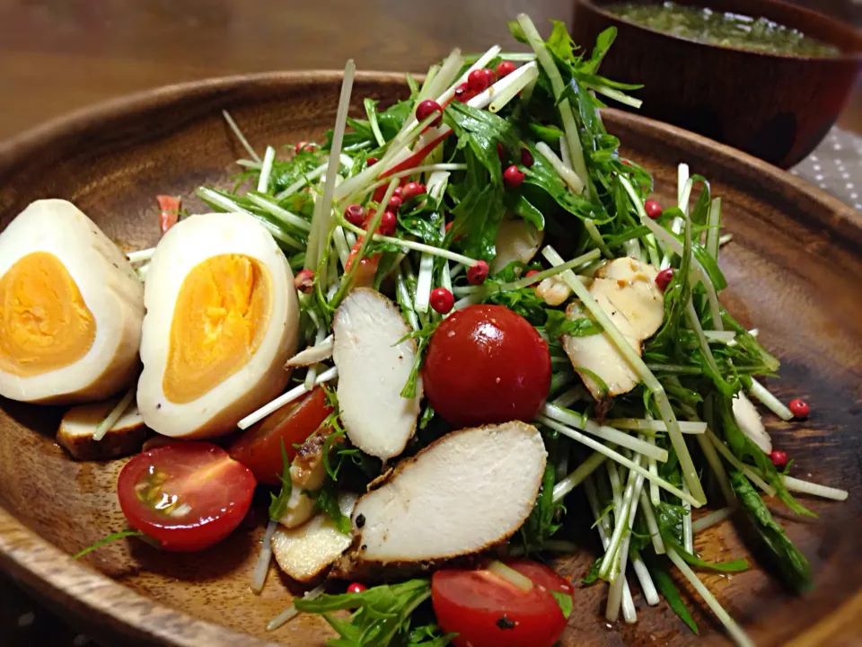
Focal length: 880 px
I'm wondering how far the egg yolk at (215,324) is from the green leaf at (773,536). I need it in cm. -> roughly 13 centimeters
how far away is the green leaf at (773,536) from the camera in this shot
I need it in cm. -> roughly 19 centimeters
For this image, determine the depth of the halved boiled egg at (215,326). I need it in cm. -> roughly 20 centimeters
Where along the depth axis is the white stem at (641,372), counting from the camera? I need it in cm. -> roughly 19 centimeters
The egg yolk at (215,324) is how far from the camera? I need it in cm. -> roughly 20 centimeters
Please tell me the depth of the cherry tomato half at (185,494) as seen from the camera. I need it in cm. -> roughly 18 centimeters
